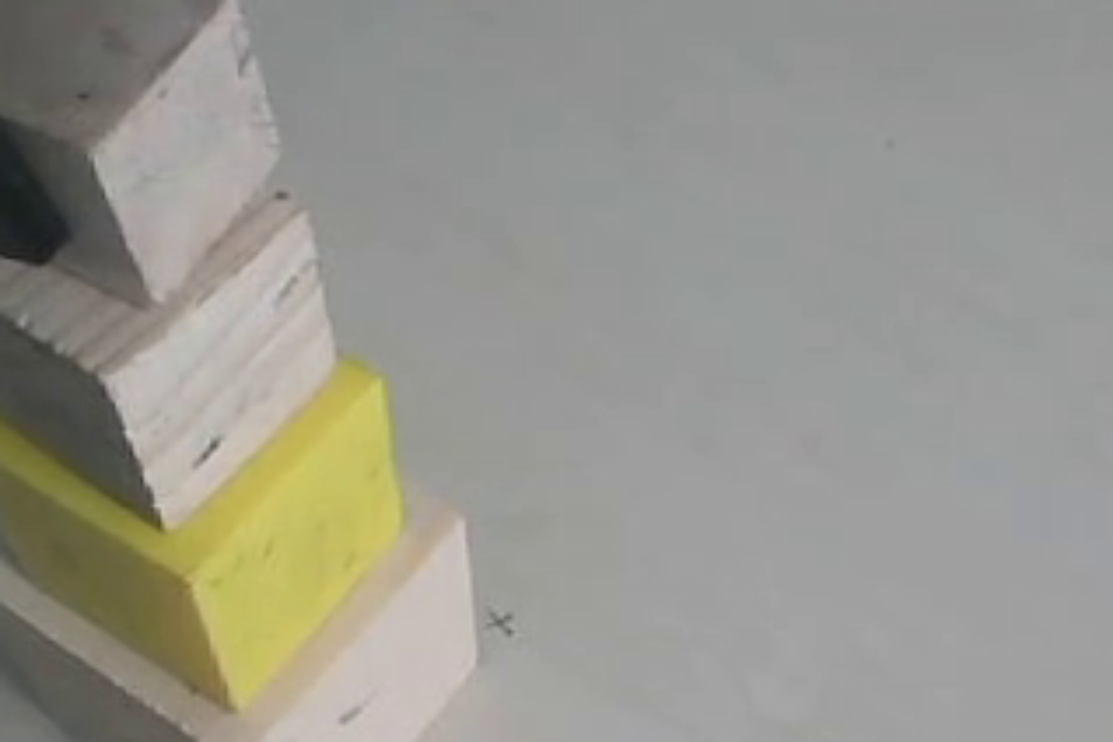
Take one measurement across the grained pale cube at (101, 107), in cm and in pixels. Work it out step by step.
Physical span ≈ 4.3 cm
Endpoints: (23, 151), (247, 28)
Span in the image = √((247 − 23)² + (151 − 28)²) = 256 px
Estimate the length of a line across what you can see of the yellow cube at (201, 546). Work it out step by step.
Physical span ≈ 8.2 cm
Endpoints: (27, 571), (401, 518)
Span in the image = √((401 − 27)² + (571 − 518)²) = 378 px
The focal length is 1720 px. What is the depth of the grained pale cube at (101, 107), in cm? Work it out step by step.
Depth = focal length × physical span ÷ span in the image = 1720 × 4.3 ÷ 256 = 28.9 cm
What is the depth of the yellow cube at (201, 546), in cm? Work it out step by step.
Depth = focal length × physical span ÷ span in the image = 1720 × 8.2 ÷ 378 = 37.3 cm
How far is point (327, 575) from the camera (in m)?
0.38
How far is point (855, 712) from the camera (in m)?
0.48
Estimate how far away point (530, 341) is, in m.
0.54
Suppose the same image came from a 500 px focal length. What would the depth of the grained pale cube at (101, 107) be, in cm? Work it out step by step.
Depth = focal length × physical span ÷ span in the image = 500 × 4.3 ÷ 256 = 8.4 cm
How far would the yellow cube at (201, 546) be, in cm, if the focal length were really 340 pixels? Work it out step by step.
Depth = focal length × physical span ÷ span in the image = 340 × 8.2 ÷ 378 = 7.4 cm
